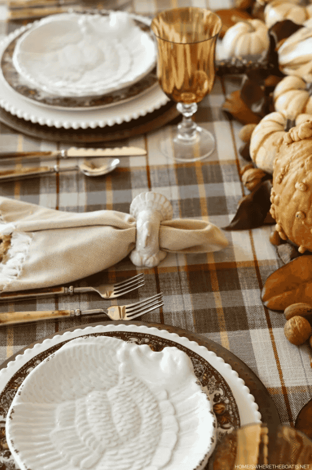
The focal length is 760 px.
<question>Can you tell me whether the goblet foot or the amber glass goblet seen at (187, 73) is the bigger object?</question>
<answer>amber glass goblet</answer>
<question>I need the width of the white pumpkin seen at (246, 39). Use m. Just the number.</question>
<answer>0.068</answer>
<question>What's the actual width across the amber glass goblet seen at (187, 73) in m? Just the number.</question>
<answer>0.071</answer>
